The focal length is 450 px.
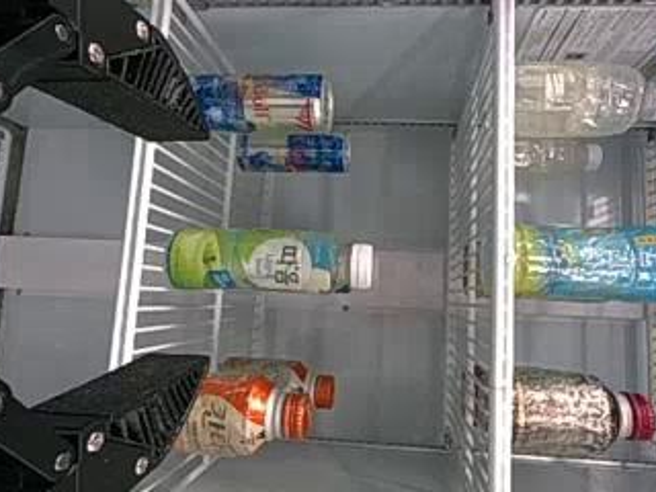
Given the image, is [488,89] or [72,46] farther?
[488,89]

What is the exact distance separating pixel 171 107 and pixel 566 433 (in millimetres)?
362

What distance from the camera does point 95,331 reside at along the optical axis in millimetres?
735

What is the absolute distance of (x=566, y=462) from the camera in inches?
22.03

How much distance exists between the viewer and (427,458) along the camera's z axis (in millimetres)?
568

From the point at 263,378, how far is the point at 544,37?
418mm

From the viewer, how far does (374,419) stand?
64.1 cm

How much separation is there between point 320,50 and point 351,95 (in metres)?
0.109

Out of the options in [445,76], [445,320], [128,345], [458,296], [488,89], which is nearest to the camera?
[128,345]

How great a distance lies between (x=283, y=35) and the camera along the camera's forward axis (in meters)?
0.458

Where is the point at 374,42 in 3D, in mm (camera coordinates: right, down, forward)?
(48, -211, 455)

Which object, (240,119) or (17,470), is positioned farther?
(240,119)

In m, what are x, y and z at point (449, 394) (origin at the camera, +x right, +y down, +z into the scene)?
(0.167, 0.203, 0.596)

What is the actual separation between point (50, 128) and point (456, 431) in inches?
31.73

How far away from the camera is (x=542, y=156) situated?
472 millimetres

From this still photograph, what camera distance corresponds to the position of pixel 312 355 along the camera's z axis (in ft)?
2.208

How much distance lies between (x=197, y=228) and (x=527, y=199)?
1.595 ft

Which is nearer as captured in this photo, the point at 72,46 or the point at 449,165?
the point at 72,46

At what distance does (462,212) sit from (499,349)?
289 mm

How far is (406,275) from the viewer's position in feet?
2.140

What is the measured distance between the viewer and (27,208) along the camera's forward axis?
794 mm

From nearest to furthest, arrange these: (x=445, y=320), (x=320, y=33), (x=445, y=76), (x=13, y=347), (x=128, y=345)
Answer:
(x=128, y=345) → (x=320, y=33) → (x=445, y=76) → (x=445, y=320) → (x=13, y=347)

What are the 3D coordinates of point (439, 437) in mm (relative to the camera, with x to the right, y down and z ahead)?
(159, 272, 618)
